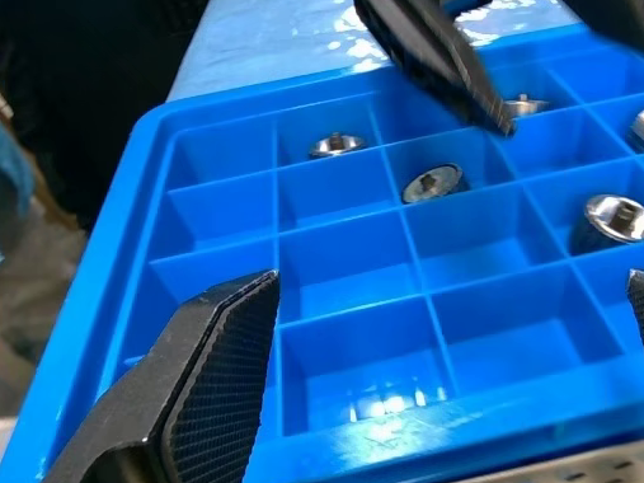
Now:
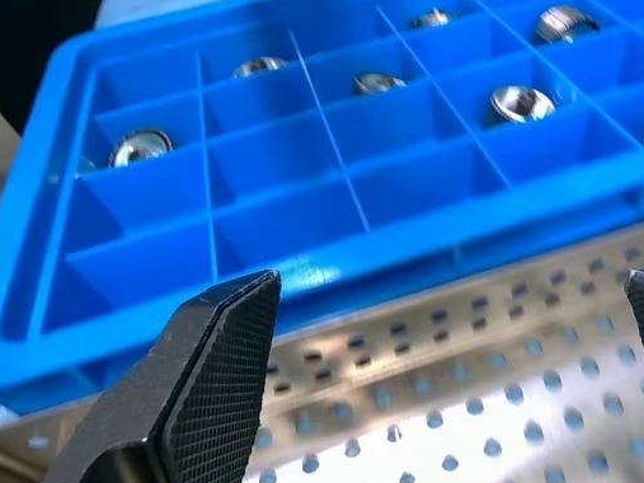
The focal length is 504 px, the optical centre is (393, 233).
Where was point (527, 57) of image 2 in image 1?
[626, 164]
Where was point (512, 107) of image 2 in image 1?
[610, 221]
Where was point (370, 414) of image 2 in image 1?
out of view
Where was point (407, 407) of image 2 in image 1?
out of view
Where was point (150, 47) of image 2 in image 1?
[228, 120]
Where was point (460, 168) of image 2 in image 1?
[551, 292]
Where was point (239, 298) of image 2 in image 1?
on the gripper
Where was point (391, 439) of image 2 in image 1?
out of view
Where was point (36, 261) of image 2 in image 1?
[94, 368]
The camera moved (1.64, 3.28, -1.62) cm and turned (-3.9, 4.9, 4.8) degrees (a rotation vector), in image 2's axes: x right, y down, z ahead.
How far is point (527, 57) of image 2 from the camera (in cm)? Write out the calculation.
In image 1: (626, 164)
Lens distortion: small
Corrected for the turn = (626, 164) rotated by (3.9, -4.9, -4.8) degrees = (570, 115)
Parallax in y = 115 - 57 = 58 px
Pixels from centre = 115 - 233 = -118 px
Depth = (focal length * move down - pixels from centre * move ahead) / parallax = (504 * 3.28 - (-118) * (-1.62)) / 58 = (1653.12 - 191.16) / 58 = 1461.96 / 58 = 25.2 cm
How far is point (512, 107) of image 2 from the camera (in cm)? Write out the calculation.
In image 1: (610, 221)
Lens distortion: small
Corrected for the turn = (610, 221) rotated by (3.9, -4.9, -4.8) degrees = (558, 172)
Parallax in y = 172 - 107 = 65 px
Pixels from centre = 172 - 233 = -61 px
Depth = (focal length * move down - pixels from centre * move ahead) / parallax = (504 * 3.28 - (-61) * (-1.62)) / 65 = (1653.12 - 98.82) / 65 = 1554.3 / 65 = 23.9 cm
